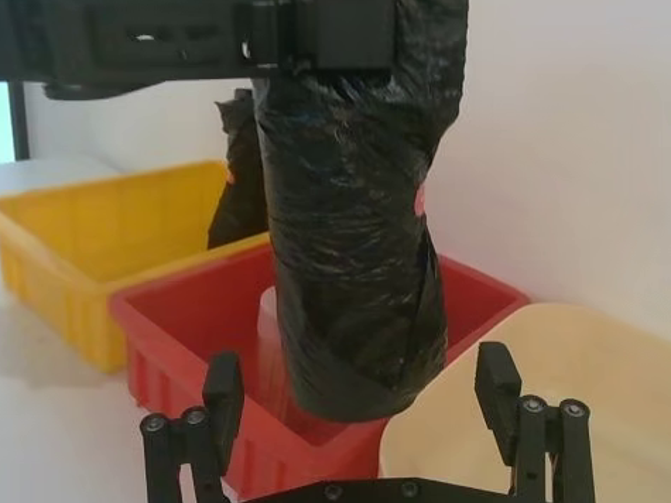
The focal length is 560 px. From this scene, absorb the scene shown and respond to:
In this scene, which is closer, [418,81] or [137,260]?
[418,81]

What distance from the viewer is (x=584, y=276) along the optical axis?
38.9 centimetres

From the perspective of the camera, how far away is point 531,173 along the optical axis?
0.394 metres

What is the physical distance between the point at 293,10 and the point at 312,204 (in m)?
0.048

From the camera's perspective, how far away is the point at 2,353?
1.222 feet

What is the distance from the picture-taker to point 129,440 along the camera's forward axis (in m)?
0.322

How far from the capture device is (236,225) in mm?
484

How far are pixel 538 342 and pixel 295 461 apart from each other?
21.8cm

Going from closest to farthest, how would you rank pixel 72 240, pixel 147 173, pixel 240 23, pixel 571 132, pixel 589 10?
1. pixel 240 23
2. pixel 589 10
3. pixel 571 132
4. pixel 72 240
5. pixel 147 173

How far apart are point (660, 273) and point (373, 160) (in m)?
0.299

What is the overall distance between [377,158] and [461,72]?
2.9 centimetres

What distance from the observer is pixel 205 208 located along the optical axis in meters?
0.576

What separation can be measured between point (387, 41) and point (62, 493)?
28.6 centimetres

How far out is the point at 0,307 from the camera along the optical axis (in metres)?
0.415

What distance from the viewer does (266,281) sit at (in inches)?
16.64

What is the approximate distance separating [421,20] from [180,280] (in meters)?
0.269

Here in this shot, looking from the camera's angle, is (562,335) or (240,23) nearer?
(240,23)

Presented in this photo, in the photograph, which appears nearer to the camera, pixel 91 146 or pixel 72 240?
pixel 72 240

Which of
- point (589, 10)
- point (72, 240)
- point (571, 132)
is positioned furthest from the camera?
point (72, 240)

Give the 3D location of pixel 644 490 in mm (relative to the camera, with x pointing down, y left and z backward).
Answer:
(148, -191, -336)

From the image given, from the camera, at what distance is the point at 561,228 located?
0.391m

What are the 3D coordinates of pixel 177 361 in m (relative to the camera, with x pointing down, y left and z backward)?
(0.057, 0.082, -0.286)

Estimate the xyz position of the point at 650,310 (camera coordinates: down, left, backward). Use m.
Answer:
(0.039, -0.211, -0.367)
